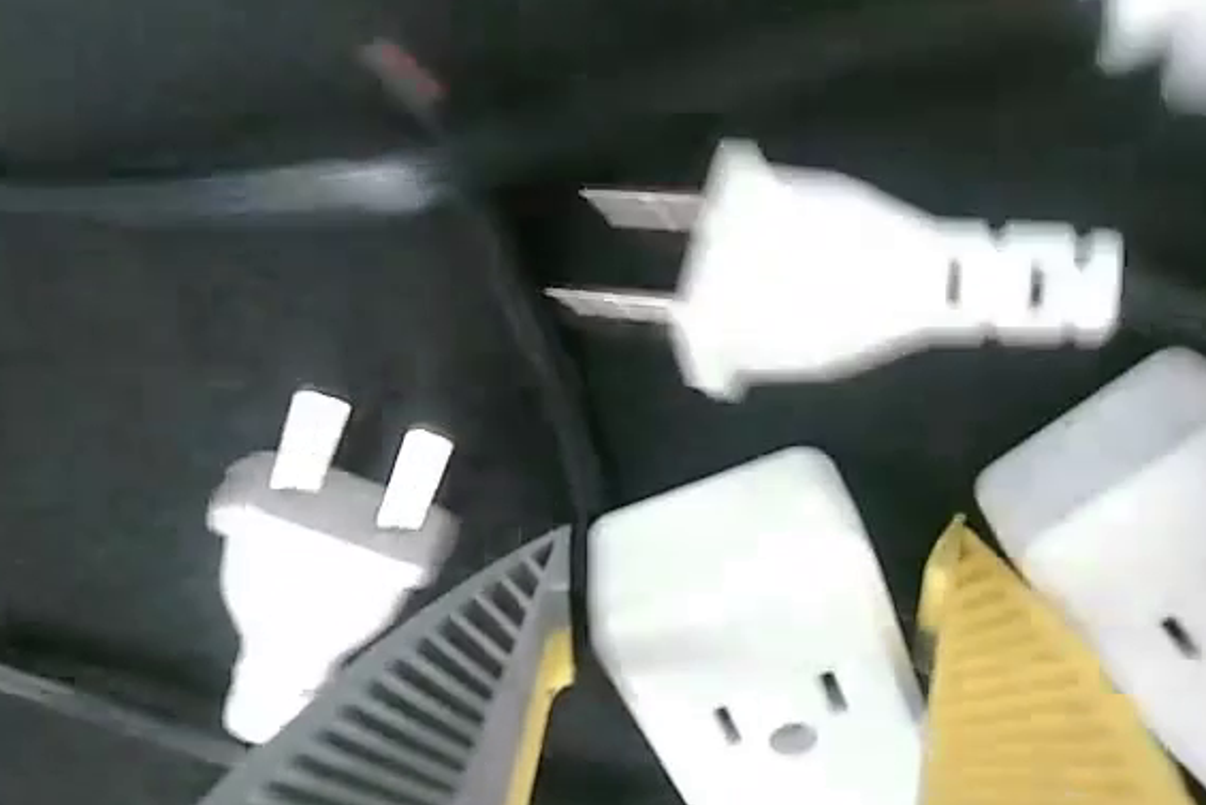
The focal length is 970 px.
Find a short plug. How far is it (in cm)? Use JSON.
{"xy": [325, 547], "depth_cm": 11.0}
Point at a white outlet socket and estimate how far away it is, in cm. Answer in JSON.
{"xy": [752, 688], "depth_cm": 10.6}
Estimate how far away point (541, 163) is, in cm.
10.8
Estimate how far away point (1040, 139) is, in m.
0.106
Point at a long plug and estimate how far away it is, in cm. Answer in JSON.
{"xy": [871, 289], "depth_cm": 9.4}
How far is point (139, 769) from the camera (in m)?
0.138
